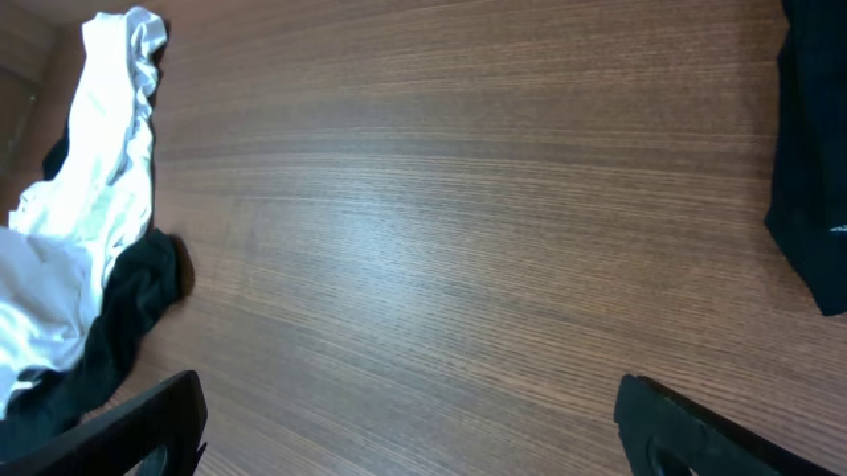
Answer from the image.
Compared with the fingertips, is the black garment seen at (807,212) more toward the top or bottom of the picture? Top.
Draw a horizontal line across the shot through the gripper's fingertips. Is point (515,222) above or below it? Above.
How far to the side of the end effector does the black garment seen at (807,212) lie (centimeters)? 18.1 centimeters right.
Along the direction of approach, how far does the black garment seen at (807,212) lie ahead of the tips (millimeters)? Around 115 millimeters.
